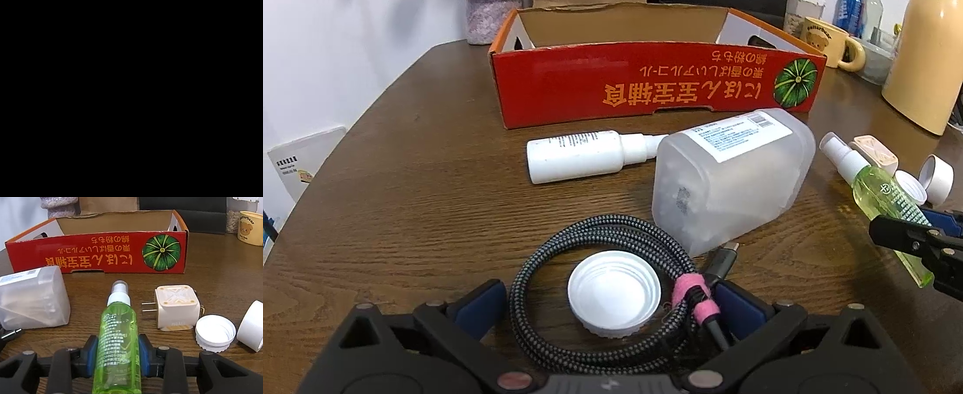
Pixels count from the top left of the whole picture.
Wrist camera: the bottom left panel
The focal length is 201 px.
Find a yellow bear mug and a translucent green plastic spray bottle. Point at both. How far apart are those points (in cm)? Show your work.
Yellow bear mug: pixel (252, 228), depth ≈ 41.0 cm
Translucent green plastic spray bottle: pixel (117, 340), depth ≈ 11.9 cm
Offset across the image ≈ 39.3 cm
Depth offset = 41.0 − 11.9 = 29.1 cm
Total distance = √(offset across the image² + depth offset²) = √(39.3² + 29.1²) = 48.9 cm
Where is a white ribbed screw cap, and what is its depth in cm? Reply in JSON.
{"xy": [216, 336], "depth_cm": 16.8}
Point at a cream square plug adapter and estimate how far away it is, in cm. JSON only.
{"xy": [176, 308], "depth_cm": 18.8}
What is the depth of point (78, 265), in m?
0.33
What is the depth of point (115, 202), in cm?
58.9
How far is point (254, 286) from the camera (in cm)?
26.2
